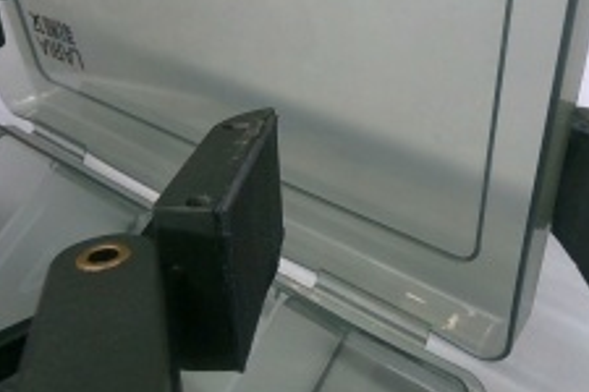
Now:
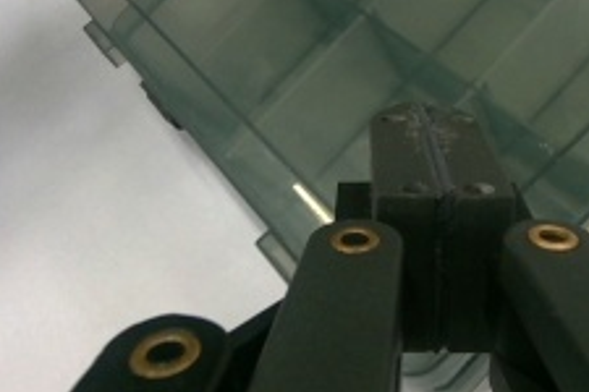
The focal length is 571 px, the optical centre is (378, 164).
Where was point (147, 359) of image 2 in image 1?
on the gripper
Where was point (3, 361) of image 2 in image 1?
out of view
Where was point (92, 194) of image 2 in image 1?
out of view
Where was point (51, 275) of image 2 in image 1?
out of view
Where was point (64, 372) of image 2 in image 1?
out of view
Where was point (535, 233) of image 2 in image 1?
on the gripper
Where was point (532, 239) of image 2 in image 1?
on the gripper
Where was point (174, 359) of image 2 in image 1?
on the gripper
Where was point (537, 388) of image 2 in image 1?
on the gripper
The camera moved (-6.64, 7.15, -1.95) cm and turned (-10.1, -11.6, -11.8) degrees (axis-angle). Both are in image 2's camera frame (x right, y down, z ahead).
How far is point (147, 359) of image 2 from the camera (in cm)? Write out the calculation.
Match in image 1: it moves with the camera, so can't triangulate
Estimated depth ≈ 5.9 cm
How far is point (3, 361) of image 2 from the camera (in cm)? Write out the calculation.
Match in image 1: out of view, so can't triangulate
Estimated depth ≈ 23.5 cm
